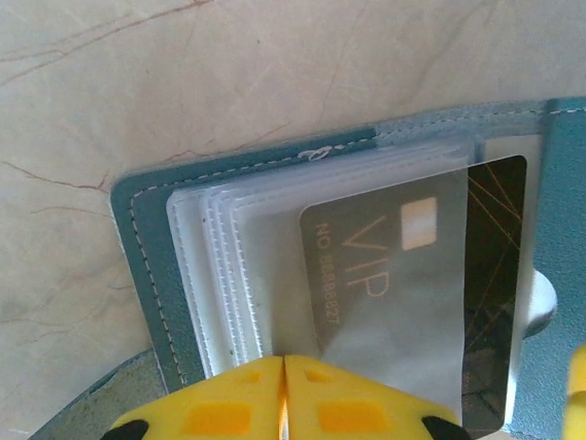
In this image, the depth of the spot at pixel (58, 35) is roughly 6.8 centimeters.
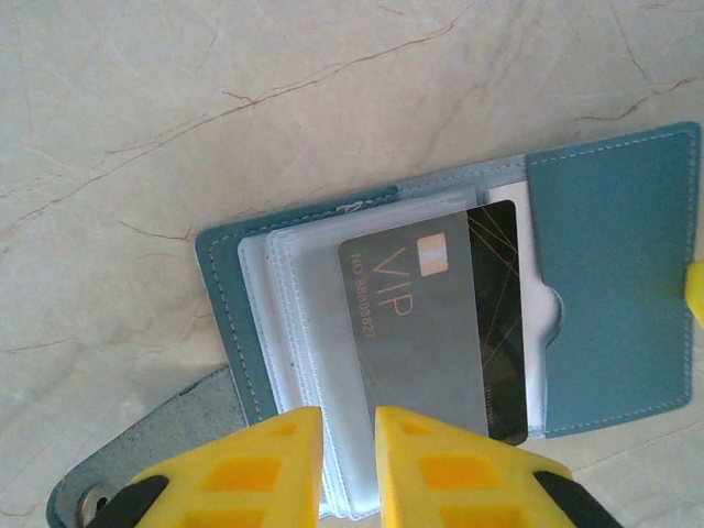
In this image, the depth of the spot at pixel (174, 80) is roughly 10.5 centimeters.
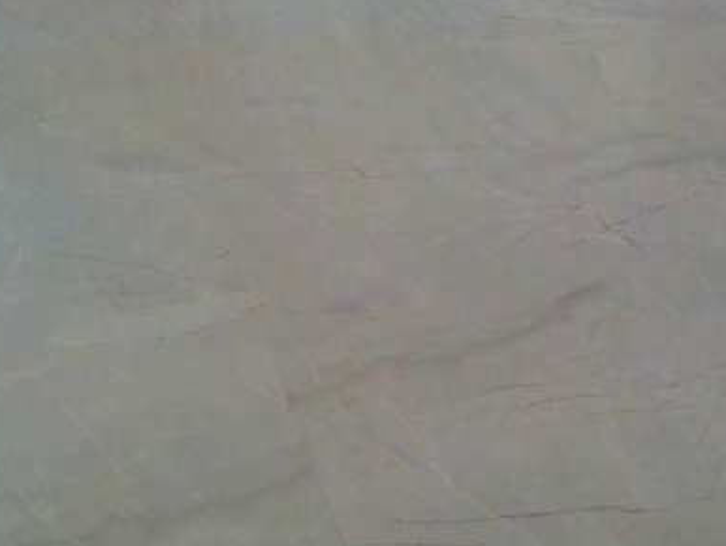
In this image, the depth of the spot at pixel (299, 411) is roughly 19.8 centimeters.
